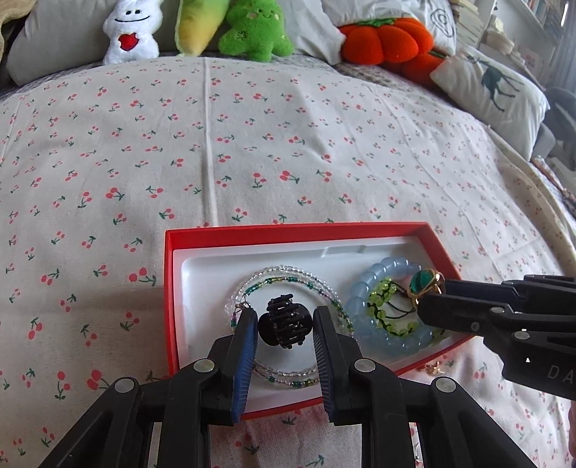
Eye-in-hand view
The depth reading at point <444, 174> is 34.5 centimeters.
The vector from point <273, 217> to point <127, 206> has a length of 12.2 centimeters.
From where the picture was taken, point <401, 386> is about 6.9 centimeters away.
